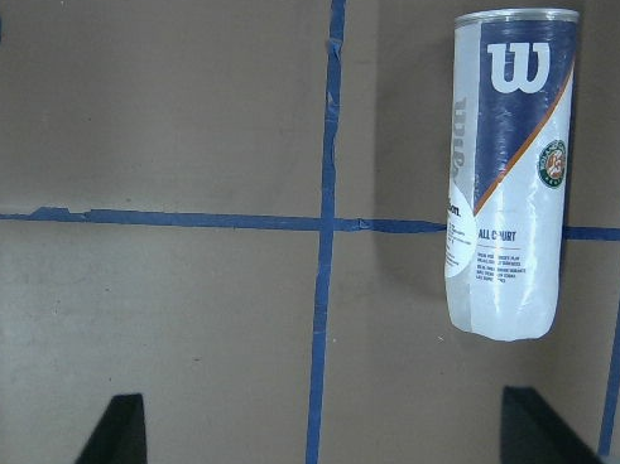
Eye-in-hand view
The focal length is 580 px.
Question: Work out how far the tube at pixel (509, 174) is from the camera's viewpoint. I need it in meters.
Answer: 0.37 m.

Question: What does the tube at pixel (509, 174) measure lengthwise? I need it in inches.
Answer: 8 in.

